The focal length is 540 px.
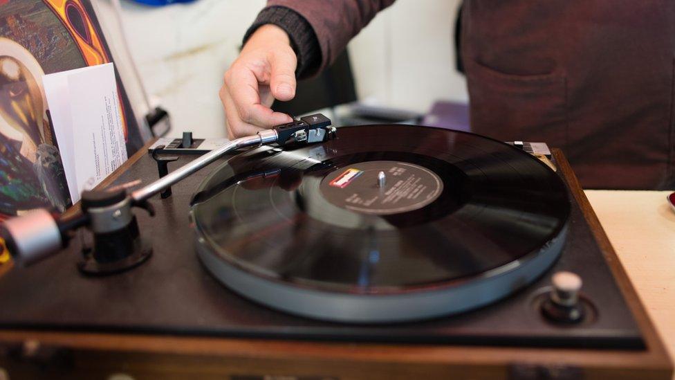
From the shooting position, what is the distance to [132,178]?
0.86 meters

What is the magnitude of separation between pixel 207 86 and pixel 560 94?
3.38 feet

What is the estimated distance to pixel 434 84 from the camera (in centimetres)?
222

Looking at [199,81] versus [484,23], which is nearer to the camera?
[484,23]

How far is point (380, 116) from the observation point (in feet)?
6.86

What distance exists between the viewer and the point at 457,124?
1.87 metres

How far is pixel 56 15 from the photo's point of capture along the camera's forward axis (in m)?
0.91

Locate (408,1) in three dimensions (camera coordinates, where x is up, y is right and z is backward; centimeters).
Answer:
(74, 28, -210)

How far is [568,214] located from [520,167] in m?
0.14

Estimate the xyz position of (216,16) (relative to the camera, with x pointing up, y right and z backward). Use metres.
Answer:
(0.54, -0.38, -1.68)

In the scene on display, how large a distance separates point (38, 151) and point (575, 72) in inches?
42.0

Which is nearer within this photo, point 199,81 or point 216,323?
point 216,323

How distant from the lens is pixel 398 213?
635 mm

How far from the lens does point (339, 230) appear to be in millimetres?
587

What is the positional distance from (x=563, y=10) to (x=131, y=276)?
40.6 inches

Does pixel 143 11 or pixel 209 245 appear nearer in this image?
pixel 209 245

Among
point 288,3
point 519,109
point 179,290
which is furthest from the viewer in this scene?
point 519,109

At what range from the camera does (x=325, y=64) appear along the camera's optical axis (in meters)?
1.16

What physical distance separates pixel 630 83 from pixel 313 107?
1.10 m

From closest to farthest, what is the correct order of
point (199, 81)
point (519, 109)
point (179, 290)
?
point (179, 290) → point (519, 109) → point (199, 81)

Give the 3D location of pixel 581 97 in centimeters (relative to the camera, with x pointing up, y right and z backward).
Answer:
(21, 55, -122)

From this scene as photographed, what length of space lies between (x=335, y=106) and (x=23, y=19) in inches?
54.2

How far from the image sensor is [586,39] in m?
1.16
